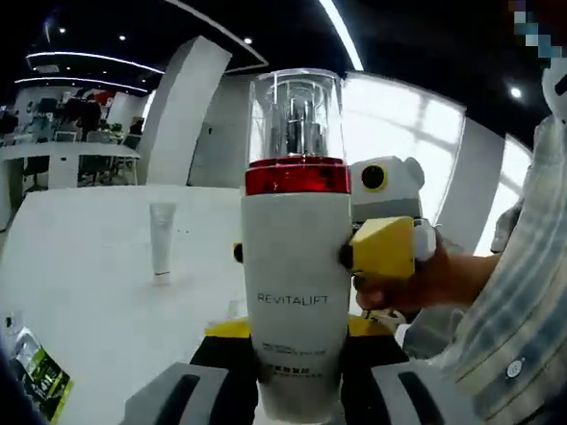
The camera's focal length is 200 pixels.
**Question:** The spot at pixel (417, 120) is how far from the upright Revitalift bottle located at (296, 288)? Tell me briefly.
**Answer:** Somewhere around 2.76 m.

**Question:** Looking at this photo, what's the depth of the spot at pixel (327, 62)? Tell me briefly.
**Answer:** 2.35 m or so.

**Question:** Measure the straight-line distance from the spot at pixel (392, 101) to the spot at pixel (327, 62). Tell me briefly.
**Answer:** About 1.12 m, straight-line.

**Question:** Check whether the distance from the camera to the upright Revitalift bottle located at (296, 288) exceeds 0.11 m. Reply YES or NO.
**Answer:** NO

**Question:** Find the distance between the spot at pixel (369, 144) and the camera. Tell me briefly.
**Answer:** Depth: 2.25 m.

**Question:** Is the separation between the spot at pixel (344, 205) and the camera under 0.16 m? Reply YES or NO.
**Answer:** YES

